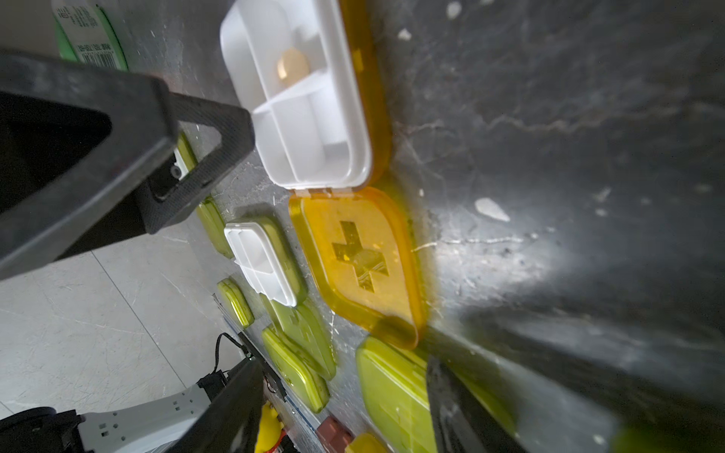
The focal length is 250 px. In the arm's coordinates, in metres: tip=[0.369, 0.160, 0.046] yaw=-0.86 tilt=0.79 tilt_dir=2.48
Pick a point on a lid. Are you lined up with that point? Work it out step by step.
Lid: pixel (308, 385)
Where the gripper would land if it went straight down: (401, 316)
Offset right in the image ≈ -0.085 m
Offset up in the image ≈ -0.175 m
Image right, in the arm's axes = (cos(yaw), sin(yaw)) = (cos(-0.86), sin(-0.86)) = (0.652, -0.758)
Image up, in the arm's axes = (-sin(yaw), cos(yaw)) = (0.758, 0.652)
Move = offset right · image right + offset up · image up = -0.085 · (0.652, -0.758) + (-0.175) · (0.758, 0.652) = (-0.188, -0.050) m
Goal = tip + move = (0.369, 0.160) + (-0.188, -0.050) = (0.181, 0.110) m
Length of the move = √((-0.188)² + (-0.050)²) = 0.195 m
Lined up (within 0.02 m)? 0.195 ≥ 0.02, so no
